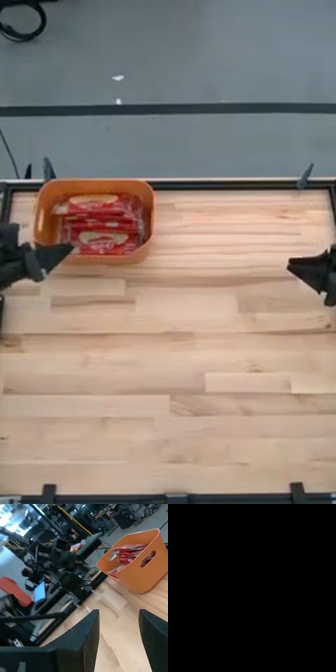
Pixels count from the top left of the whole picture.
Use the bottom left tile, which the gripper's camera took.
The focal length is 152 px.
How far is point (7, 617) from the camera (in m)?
0.682
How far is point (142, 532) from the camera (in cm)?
51.8
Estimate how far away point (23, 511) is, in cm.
428.0
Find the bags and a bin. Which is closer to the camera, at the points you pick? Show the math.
Bags: pixel (126, 552), depth ≈ 50.8 cm
Bin: pixel (145, 567), depth ≈ 42.2 cm
Depths: 42.2 < 50.8
Closer to the camera: bin
